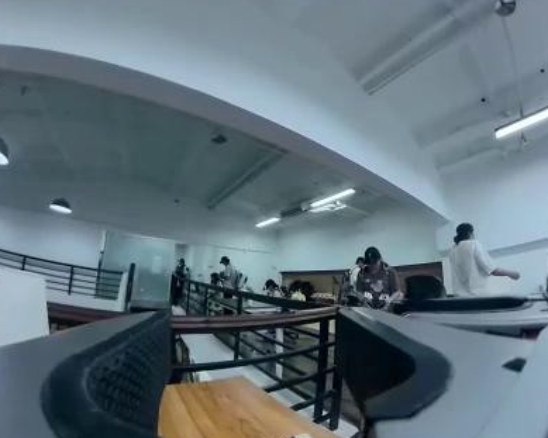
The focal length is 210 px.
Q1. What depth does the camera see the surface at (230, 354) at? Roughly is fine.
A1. Approximately 251 centimeters

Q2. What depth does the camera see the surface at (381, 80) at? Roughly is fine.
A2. Approximately 212 centimeters

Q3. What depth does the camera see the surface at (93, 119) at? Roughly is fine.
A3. Approximately 259 centimeters

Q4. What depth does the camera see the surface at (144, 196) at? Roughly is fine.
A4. Approximately 516 centimeters

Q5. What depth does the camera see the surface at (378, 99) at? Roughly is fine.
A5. Approximately 251 centimeters

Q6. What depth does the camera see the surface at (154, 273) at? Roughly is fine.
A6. Approximately 554 centimeters

